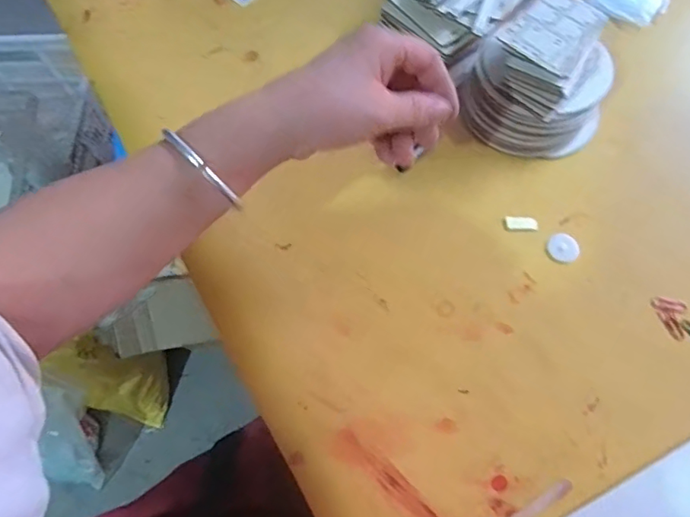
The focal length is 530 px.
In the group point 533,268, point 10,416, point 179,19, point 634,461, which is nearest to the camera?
point 10,416

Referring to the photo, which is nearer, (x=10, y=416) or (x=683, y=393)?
(x=10, y=416)

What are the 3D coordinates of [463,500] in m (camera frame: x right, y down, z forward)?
(0.088, 0.180, 0.385)

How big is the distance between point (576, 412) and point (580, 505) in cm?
6.8

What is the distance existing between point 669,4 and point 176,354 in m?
1.077

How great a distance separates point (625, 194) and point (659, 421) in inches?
8.12

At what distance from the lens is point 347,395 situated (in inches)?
16.57

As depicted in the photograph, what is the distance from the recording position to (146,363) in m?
1.100

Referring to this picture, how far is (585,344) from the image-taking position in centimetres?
42.6

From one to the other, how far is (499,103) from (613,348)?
0.243m

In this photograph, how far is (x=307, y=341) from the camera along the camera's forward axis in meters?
0.443

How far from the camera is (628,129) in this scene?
1.653 ft

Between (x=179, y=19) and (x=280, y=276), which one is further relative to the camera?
(x=179, y=19)

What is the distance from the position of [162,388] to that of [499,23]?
0.979 meters

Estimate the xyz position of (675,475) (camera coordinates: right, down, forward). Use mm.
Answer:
(249, 163, 380)

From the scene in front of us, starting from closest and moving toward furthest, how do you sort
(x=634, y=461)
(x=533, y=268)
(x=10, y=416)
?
(x=10, y=416) < (x=634, y=461) < (x=533, y=268)

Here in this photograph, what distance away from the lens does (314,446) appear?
0.408 m

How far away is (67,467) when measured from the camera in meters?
1.084

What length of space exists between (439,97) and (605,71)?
0.711 ft

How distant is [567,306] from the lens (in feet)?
1.439

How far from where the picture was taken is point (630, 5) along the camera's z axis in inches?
22.87

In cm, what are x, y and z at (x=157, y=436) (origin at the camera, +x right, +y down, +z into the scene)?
(-40.4, 38.6, 116.4)

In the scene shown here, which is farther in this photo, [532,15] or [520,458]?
[532,15]
